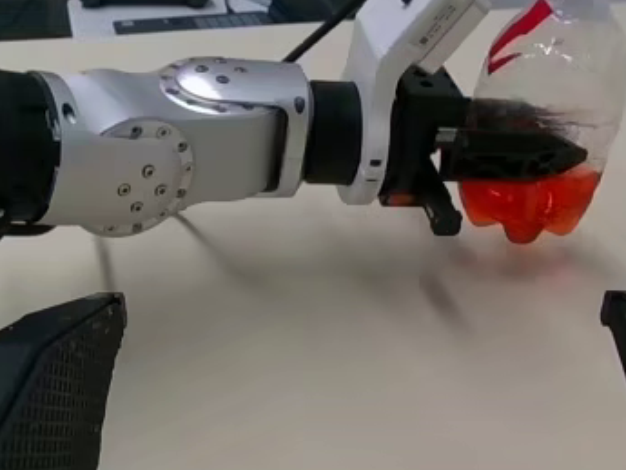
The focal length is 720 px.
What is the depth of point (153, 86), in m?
0.290
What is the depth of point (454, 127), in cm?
31.8
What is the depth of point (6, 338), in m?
0.079
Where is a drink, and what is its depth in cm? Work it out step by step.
Location: (554, 69)
Opposite edges: (486, 63), (624, 109)
Size in the image = sqrt((624 - 486)^2 + (109 - 63)^2) = 145 px
True size: about 6.7 cm
Depth = focal length * true size / size in the image = 720 * 6.7 / 145 = 33.3 cm
